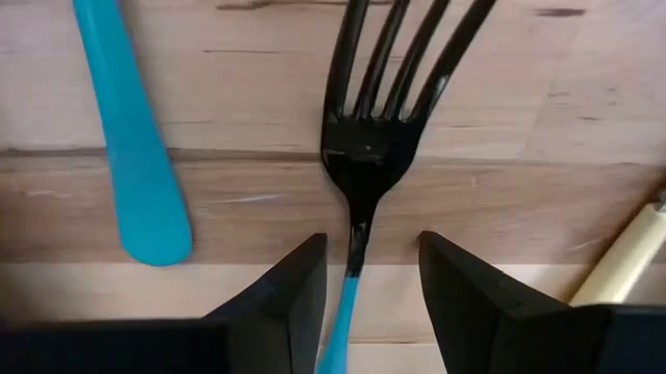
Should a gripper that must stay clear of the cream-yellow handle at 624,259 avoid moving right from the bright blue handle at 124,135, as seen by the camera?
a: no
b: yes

b

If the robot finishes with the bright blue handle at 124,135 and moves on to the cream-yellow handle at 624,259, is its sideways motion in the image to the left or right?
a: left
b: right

b

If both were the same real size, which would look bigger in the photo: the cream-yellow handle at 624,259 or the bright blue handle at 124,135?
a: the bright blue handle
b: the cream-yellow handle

a

